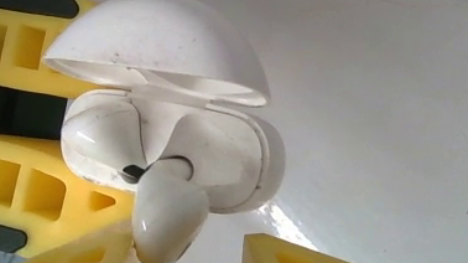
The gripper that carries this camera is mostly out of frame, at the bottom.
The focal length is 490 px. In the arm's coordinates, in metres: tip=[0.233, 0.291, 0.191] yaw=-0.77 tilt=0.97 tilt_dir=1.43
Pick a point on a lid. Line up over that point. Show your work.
Lid: pixel (162, 37)
Going straight down, the gripper lands at: (190, 254)
Gap right in the picture: about 0.008 m, ignoring height (the point only appears left of the landing spot because of the viewpoint)
Gap up in the picture: about 0.037 m
Picture right, in the arm's axes = (cos(yaw), sin(yaw)) = (cos(-0.77), sin(-0.77)) = (0.718, -0.696)
Picture up, in the arm's axes = (-sin(yaw), cos(yaw)) = (0.696, 0.718)
Move = gap right * picture right + gap up * picture up = 0.008 * (0.718, -0.696) + 0.037 * (0.696, 0.718) = (0.031, 0.021) m
Goal = tip + move = (0.233, 0.291) + (0.031, 0.021) = (0.264, 0.312) m
Distance to move = sqrt(0.031^2 + 0.021^2) = 0.037 m
Already lined up (within 0.02 m)? 0.037 >= 0.02, so no
